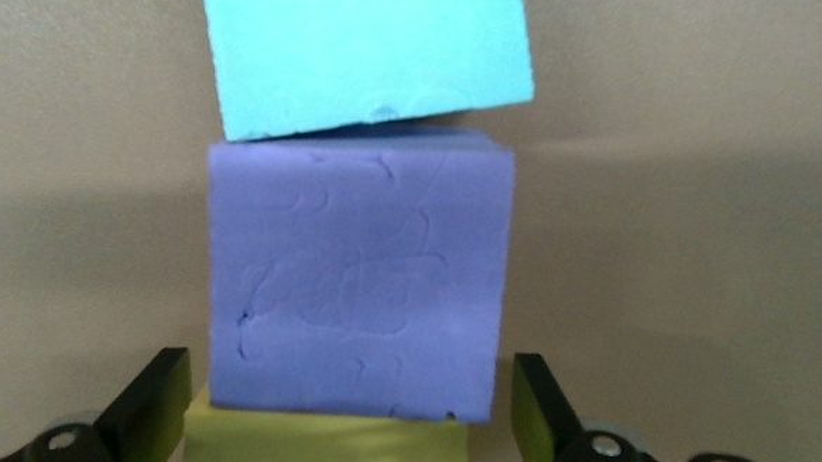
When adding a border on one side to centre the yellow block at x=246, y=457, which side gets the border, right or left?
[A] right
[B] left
[B] left
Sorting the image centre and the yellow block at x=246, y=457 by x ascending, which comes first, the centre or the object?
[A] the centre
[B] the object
[B] the object
